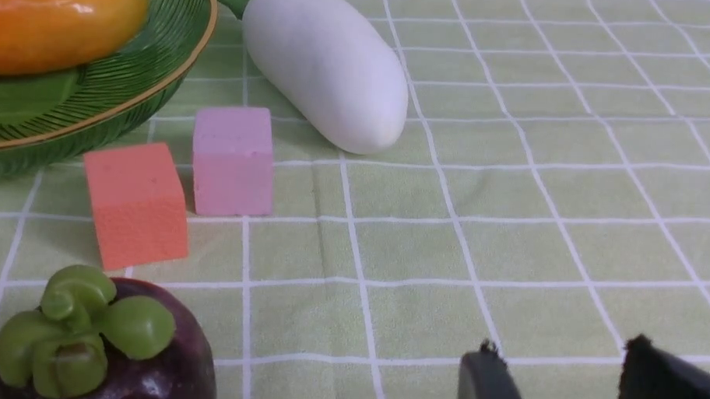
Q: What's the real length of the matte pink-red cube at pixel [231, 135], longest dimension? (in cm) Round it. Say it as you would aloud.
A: five centimetres
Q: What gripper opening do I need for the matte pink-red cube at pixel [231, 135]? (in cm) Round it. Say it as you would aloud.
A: three centimetres
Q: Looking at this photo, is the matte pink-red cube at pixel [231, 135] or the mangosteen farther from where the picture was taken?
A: the matte pink-red cube
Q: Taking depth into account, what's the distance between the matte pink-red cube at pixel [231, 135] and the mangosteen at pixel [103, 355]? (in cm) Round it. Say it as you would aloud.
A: thirteen centimetres
